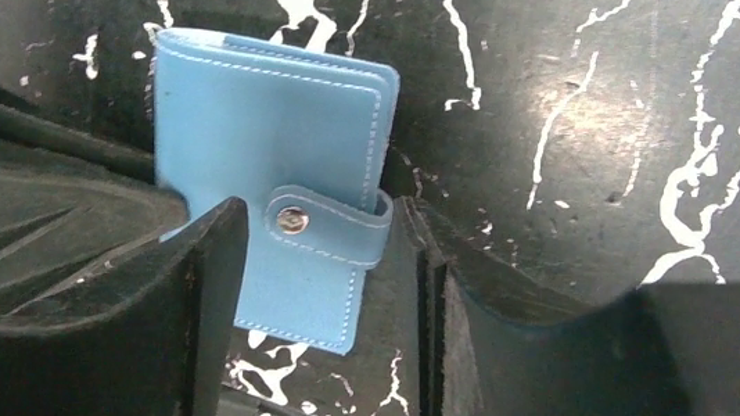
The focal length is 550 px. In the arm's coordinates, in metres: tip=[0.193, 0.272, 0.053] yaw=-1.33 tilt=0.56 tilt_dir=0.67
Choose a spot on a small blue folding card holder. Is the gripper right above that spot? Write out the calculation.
Small blue folding card holder: at (279, 126)
Spot straight below the gripper: (336, 178)
Gap right in the picture ≈ -0.018 m
Gap up in the picture ≈ 0.016 m
Picture right, in the arm's axes = (cos(yaw), sin(yaw)) = (cos(-1.33), sin(-1.33)) = (0.238, -0.971)
Picture up, in the arm's axes = (-sin(yaw), cos(yaw)) = (0.971, 0.238)
Move = gap right × picture right + gap up × picture up = -0.018 × (0.238, -0.971) + 0.016 × (0.971, 0.238) = (0.011, 0.021) m
Goal = tip + move = (0.193, 0.272) + (0.011, 0.021) = (0.204, 0.293) m
Distance to move = √(0.011² + 0.021²) = 0.024 m
Lined up (within 0.02 m)? 0.024 ≥ 0.02, so no
